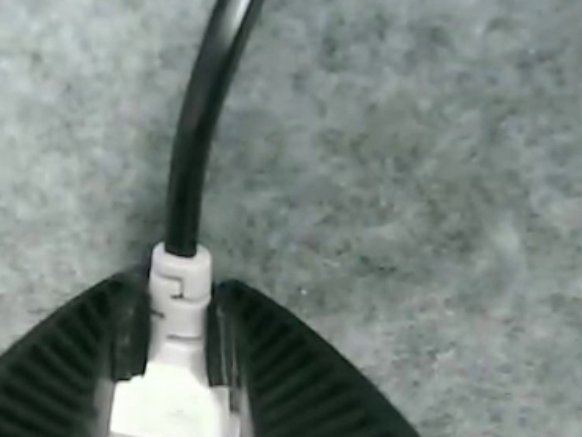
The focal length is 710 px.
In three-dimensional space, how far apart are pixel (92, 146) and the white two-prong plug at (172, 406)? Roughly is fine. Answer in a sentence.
From pixel (92, 146) to the white two-prong plug at (172, 406) it is 0.05 m.
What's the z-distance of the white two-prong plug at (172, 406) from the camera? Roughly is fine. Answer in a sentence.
Looking through the camera, the white two-prong plug at (172, 406) is about 0.12 m away.
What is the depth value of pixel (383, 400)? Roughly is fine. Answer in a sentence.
Pixel (383, 400) sits 0.09 m from the camera.
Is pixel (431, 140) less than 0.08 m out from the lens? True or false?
False
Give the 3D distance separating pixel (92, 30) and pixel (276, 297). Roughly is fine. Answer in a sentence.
Pixel (276, 297) lies at a distance from pixel (92, 30) of about 0.05 m.
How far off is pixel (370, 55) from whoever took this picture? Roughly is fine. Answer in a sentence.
Pixel (370, 55) is at a depth of 0.10 m.
